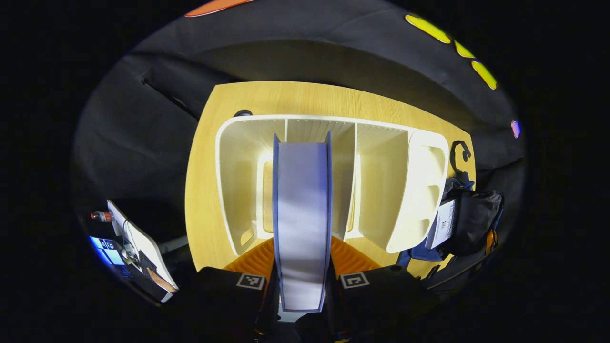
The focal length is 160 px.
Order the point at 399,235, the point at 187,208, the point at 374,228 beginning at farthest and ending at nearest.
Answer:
the point at 187,208 → the point at 374,228 → the point at 399,235

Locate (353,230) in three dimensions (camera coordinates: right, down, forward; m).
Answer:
(0.118, 0.153, 0.320)

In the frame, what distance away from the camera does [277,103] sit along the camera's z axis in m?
0.333

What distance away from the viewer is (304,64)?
0.267 m

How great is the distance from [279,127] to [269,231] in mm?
246

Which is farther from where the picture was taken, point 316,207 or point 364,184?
point 364,184

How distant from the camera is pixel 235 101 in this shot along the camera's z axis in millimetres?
325

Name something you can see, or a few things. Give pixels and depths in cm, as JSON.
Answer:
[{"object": "white bookshelf", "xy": [381, 191], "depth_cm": 24.1}, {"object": "stiff blue-covered book", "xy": [301, 224], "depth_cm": 10.6}]

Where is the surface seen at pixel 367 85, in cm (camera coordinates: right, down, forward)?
(17.4, -27.6, 32.2)

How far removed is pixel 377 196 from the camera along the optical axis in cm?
25.3

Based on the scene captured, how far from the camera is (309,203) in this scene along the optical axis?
4.28 inches

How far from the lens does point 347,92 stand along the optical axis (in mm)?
350

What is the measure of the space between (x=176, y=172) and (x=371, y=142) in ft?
2.437

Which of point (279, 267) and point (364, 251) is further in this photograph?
point (364, 251)

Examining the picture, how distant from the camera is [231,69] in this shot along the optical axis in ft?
0.890

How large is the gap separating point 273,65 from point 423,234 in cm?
52.9

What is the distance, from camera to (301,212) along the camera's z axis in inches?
4.23

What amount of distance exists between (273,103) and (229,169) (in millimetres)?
244
